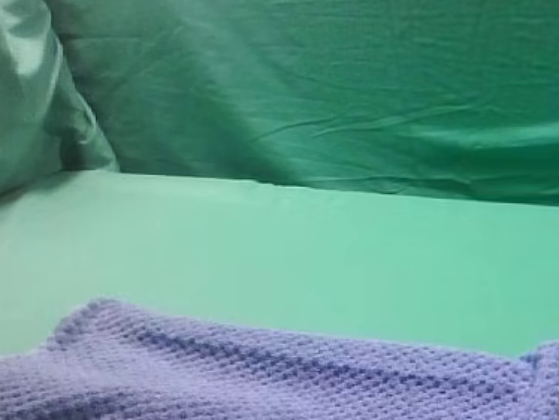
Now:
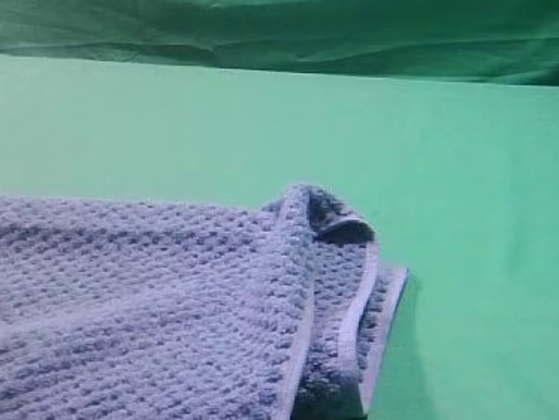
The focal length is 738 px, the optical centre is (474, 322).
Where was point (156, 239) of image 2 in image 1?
[436, 383]
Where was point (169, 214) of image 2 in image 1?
[447, 360]
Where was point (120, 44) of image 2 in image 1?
[395, 177]
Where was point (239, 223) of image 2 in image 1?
[503, 373]
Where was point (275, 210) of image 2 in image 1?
[533, 361]
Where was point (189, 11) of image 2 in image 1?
[454, 152]
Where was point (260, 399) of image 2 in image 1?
out of view
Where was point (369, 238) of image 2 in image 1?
out of view
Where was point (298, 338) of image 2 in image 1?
out of view
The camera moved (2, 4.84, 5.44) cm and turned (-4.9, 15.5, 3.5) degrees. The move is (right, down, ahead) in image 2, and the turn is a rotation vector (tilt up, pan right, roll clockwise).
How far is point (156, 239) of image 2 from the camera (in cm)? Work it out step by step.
In image 1: (436, 383)
Lens distortion: small
With the camera's turn undone = (436, 383) rotated by (4.9, -15.5, -3.5) degrees = (230, 330)
Shift in y = 330 - 239 = 91 px
Pixels from centre = 330 - 322 = 8 px
Depth = (focal length * move down - pixels from centre * move ahead) / shift = (738 * 4.84 - 8 * 5.44) / 91 = (3571.92 - 43.52) / 91 = 3528.4 / 91 = 38.8 cm
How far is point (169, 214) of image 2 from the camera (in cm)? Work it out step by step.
In image 1: (447, 360)
Lens distortion: small
With the camera's turn undone = (447, 360) rotated by (4.9, -15.5, -3.5) degrees = (241, 305)
Shift in y = 305 - 214 = 91 px
Pixels from centre = 305 - 322 = -17 px
Depth = (focal length * move down - pixels from centre * move ahead) / shift = (738 * 4.84 - (-17) * 5.44) / 91 = (3571.92 - (-92.48)) / 91 = 3664.4 / 91 = 40.3 cm
